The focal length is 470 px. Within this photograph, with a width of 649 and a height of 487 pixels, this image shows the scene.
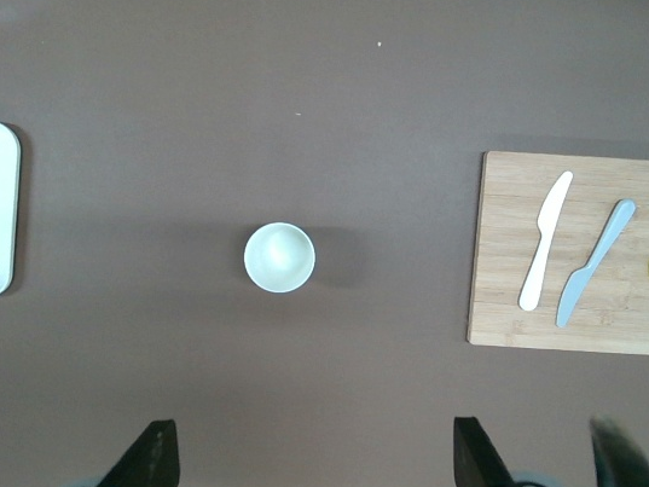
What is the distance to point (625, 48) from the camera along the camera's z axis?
53.9 centimetres

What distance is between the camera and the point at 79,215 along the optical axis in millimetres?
600

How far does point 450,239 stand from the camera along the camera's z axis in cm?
57.4

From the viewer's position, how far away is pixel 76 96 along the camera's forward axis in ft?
1.922

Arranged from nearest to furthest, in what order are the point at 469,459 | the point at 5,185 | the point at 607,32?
1. the point at 469,459
2. the point at 607,32
3. the point at 5,185

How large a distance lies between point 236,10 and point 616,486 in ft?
1.944

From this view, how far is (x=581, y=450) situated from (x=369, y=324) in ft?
1.073

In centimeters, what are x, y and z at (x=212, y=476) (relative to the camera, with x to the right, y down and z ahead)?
(-15.0, 31.2, 62.2)

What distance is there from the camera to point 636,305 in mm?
550

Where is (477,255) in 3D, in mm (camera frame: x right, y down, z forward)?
(186, 15, 559)

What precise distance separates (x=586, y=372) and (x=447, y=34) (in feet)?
1.497

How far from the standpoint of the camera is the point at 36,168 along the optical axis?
23.53 inches

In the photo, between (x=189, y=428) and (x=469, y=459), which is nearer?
(x=469, y=459)

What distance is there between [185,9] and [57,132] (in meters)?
0.218

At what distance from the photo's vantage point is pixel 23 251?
1.998 feet

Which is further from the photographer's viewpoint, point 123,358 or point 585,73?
point 123,358

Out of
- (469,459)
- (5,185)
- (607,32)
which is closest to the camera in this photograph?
(469,459)

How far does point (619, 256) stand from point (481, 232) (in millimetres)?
170

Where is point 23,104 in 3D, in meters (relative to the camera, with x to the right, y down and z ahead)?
(-0.369, -0.170, 0.591)

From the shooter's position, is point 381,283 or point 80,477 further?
point 80,477

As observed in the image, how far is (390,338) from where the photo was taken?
1.937 ft

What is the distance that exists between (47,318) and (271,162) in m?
0.354

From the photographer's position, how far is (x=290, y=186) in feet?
1.906
